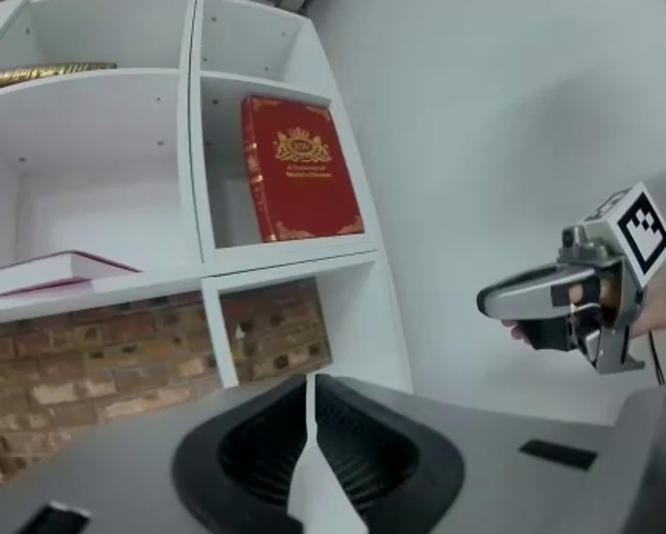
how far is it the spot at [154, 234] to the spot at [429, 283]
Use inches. 29.2 inches
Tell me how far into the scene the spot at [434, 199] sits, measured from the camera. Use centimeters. About 63.9 centimeters.
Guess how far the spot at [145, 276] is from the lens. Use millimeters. About 211 millimeters from the camera.
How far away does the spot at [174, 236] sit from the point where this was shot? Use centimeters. Roughly 42.4 centimeters from the viewpoint.
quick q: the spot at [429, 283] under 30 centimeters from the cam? No
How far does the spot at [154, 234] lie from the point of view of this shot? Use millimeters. The camera is 401 millimeters from the spot at [154, 234].
